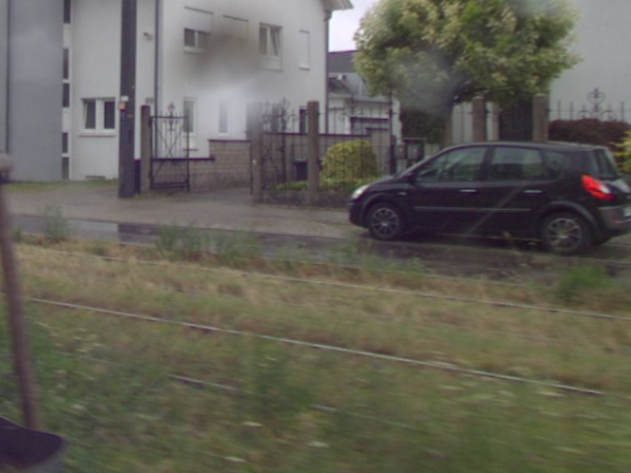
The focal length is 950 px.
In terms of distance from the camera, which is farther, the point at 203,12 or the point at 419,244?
the point at 203,12

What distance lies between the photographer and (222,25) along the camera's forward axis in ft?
106

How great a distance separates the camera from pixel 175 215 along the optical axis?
20114 millimetres

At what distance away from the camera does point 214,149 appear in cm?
2666

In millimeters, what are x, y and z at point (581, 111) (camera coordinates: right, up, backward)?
(6620, 3209, -26734)

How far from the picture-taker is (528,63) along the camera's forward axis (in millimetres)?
21692

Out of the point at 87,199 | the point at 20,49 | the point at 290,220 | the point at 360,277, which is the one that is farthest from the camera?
the point at 20,49

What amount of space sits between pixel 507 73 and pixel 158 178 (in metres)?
8.60

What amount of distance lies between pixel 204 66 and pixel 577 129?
12.7 m

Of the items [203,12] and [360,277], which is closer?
[360,277]

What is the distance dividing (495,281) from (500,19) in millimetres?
11888

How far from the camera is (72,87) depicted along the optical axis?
1219 inches

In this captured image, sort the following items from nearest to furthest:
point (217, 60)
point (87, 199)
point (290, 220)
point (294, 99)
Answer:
1. point (290, 220)
2. point (87, 199)
3. point (217, 60)
4. point (294, 99)

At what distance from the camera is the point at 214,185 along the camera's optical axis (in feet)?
87.3

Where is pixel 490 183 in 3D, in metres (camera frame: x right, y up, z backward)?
(2.53, 0.80, -15.41)

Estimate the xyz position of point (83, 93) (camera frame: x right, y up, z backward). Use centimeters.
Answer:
(-760, 453, -3072)

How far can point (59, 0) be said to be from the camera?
30.0 metres

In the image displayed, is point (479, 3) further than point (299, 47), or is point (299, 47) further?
point (299, 47)

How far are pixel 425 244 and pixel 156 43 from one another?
15.9 meters

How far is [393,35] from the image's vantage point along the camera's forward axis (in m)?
21.9

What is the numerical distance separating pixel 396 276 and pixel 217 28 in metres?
22.4

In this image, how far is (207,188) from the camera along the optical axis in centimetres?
2644

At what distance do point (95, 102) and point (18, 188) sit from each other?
409cm
